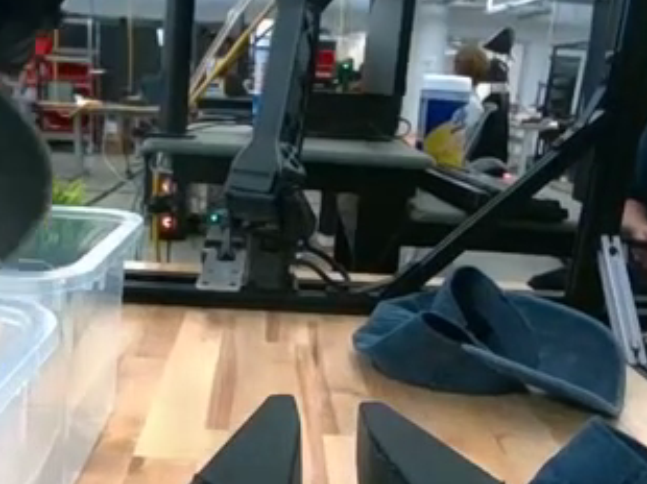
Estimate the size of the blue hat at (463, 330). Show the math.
True span: about 21.8 cm
Endpoints: (371, 317), (621, 354)
Span in pixels = sqrt((621 - 371)^2 + (354 - 317)^2) = 253 px
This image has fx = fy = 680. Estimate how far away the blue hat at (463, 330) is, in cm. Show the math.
Depth = focal length * true span / span in pixels = 680 * 21.8 / 253 = 58.6 cm
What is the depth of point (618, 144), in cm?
63.9
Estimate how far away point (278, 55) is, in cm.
68.7
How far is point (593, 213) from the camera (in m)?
0.675
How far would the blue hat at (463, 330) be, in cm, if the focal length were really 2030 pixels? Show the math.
Depth = focal length * true span / span in pixels = 2030 * 21.8 / 253 = 174.9 cm
